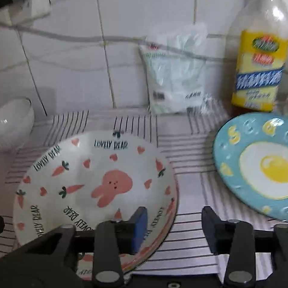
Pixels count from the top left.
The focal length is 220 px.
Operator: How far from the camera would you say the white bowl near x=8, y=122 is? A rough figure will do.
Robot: 15in
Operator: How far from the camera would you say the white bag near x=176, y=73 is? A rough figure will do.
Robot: 13in
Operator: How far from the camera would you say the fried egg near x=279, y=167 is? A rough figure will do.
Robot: 11in
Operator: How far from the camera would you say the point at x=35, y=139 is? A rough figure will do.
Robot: 15in
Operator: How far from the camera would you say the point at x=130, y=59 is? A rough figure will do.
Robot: 15in
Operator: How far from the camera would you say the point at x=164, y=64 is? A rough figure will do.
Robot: 13in
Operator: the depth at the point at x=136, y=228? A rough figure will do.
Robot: 4in
